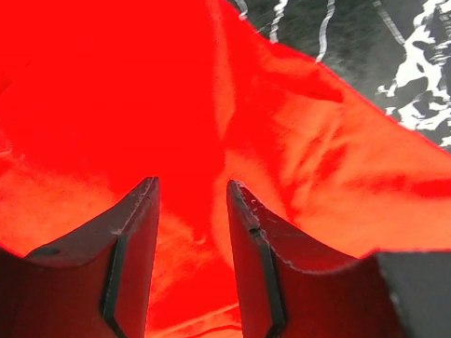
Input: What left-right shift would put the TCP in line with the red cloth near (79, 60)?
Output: Left by 5.1 centimetres
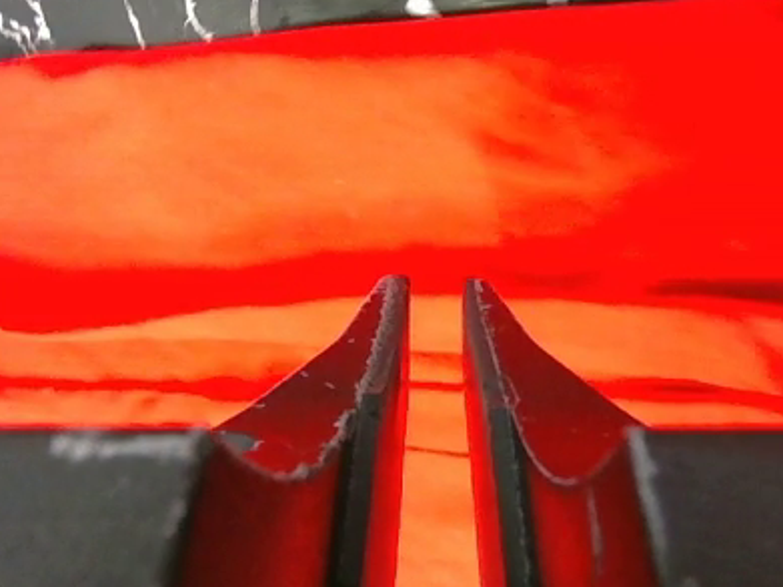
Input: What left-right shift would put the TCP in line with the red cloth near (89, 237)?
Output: Left by 12.2 centimetres
